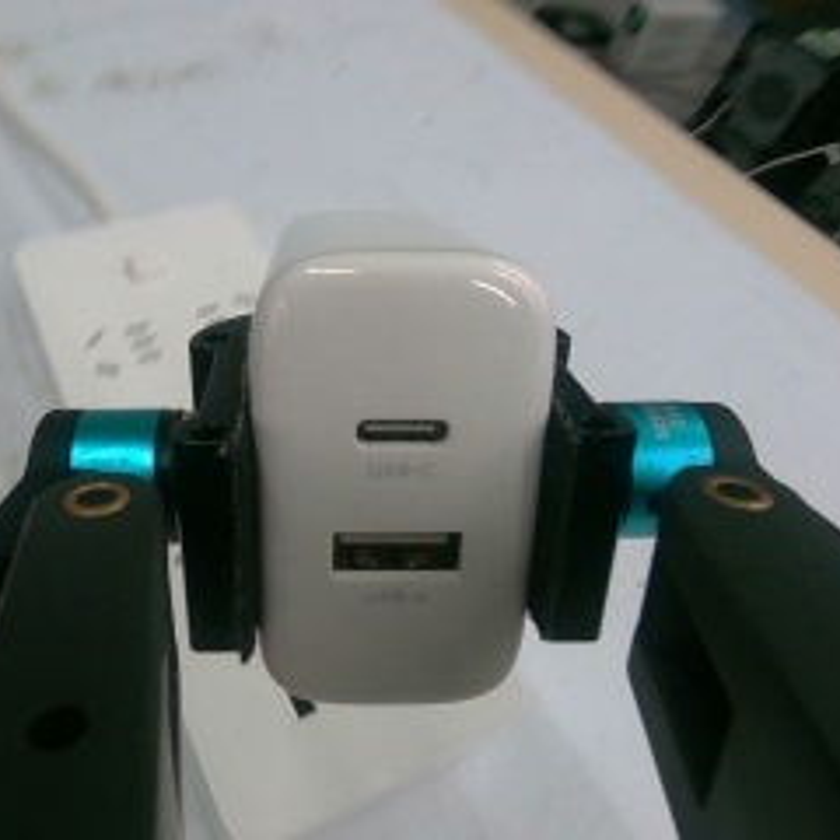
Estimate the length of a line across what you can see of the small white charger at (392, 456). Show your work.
Physical size ≈ 3.1 cm
Endpoints: (260, 456), (540, 456)
Size in pixels = 540 − 260 = 280 px
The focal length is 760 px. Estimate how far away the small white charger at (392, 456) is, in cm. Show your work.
Distance = focal length × physical size / size in pixels = 760 × 3.1 / 280 = 8.4 cm
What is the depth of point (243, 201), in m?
0.349
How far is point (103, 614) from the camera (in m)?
0.059
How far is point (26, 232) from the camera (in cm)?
32.1
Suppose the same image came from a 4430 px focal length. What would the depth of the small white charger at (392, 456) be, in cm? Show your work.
Distance = focal length × physical size / size in pixels = 4430 × 3.1 / 280 = 49.0 cm
